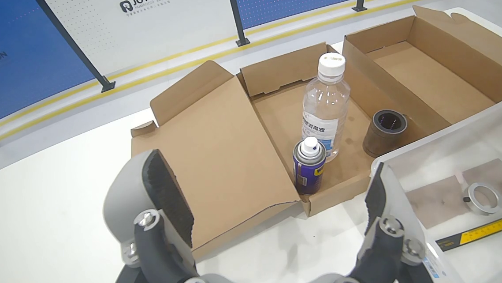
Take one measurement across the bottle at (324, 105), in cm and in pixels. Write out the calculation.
Physical size ≈ 5.9 cm
Edge pixels: (303, 103), (347, 109)
Size in the image = √((347 − 303)² + (109 − 103)²) = 44 px
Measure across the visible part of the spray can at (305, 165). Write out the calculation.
Physical size ≈ 3.9 cm
Edge pixels: (294, 165), (323, 165)
Size in the image = 323 − 294 = 29 px
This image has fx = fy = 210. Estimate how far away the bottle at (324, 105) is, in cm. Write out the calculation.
Depth = focal length × physical size ÷ size in the image = 210 × 5.9 ÷ 44 = 28.2 cm
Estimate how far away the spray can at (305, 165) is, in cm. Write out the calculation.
Depth = focal length × physical size ÷ size in the image = 210 × 3.9 ÷ 29 = 28.2 cm
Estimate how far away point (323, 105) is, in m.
0.269
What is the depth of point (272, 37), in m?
2.199
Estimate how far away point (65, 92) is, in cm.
202.3
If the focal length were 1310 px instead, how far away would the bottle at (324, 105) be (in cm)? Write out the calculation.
Depth = focal length × physical size ÷ size in the image = 1310 × 5.9 ÷ 44 = 175.7 cm
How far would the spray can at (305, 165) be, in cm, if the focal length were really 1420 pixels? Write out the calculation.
Depth = focal length × physical size ÷ size in the image = 1420 × 3.9 ÷ 29 = 191.0 cm
